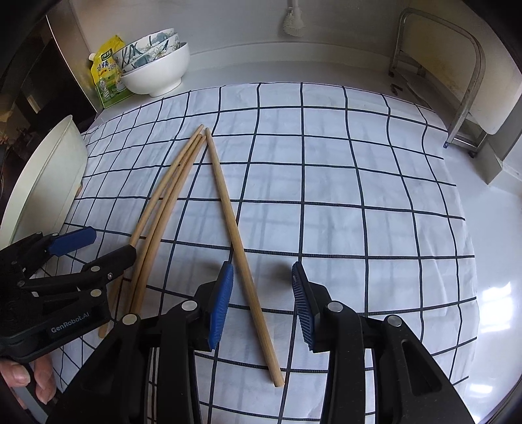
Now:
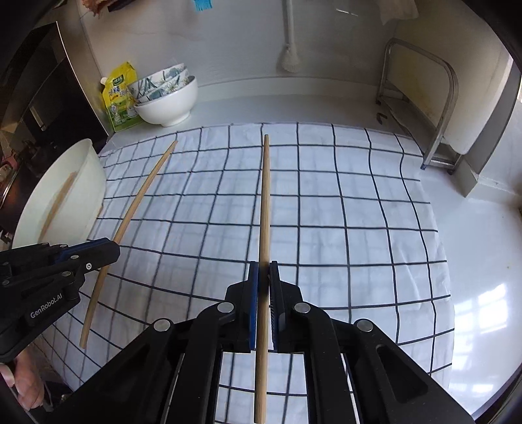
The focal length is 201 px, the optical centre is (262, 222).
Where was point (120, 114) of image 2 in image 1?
[109, 89]
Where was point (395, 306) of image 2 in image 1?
[420, 311]
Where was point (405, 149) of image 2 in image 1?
[428, 120]
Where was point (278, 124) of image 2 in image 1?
[278, 83]
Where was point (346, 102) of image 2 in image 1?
[356, 71]
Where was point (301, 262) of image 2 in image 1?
[305, 248]
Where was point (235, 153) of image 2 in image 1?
[226, 117]
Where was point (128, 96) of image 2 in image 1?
[116, 69]
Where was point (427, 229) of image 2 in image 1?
[455, 216]
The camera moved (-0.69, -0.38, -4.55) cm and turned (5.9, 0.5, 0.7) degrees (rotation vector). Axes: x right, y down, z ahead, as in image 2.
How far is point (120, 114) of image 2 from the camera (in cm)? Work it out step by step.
In image 1: (109, 89)
Lens distortion: too large to triangulate
Depth by eye ≈ 36.2 cm
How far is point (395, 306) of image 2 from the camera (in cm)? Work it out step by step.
In image 1: (420, 311)
Lens distortion: too large to triangulate
Depth by eye ≈ 13.8 cm
